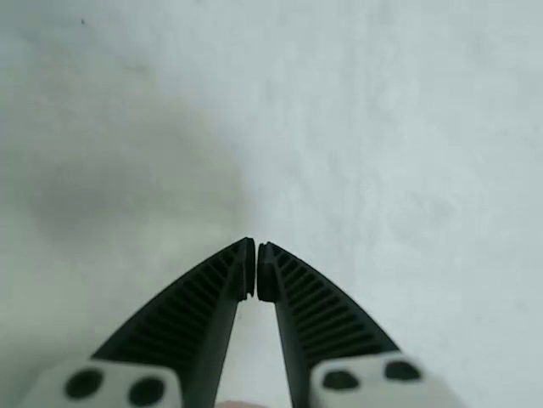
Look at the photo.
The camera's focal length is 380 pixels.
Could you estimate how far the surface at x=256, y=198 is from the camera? 132 mm
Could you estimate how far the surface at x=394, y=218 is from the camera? 135 mm
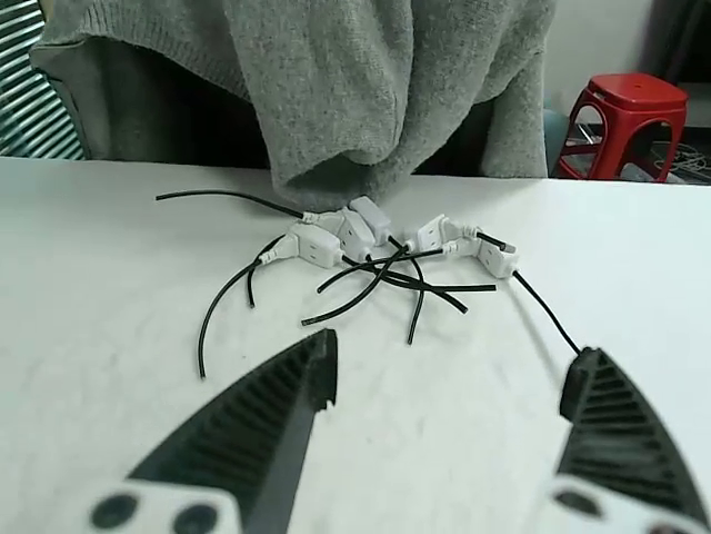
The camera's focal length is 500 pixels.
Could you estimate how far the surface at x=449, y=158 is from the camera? 604 mm
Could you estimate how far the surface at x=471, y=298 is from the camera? 424 mm
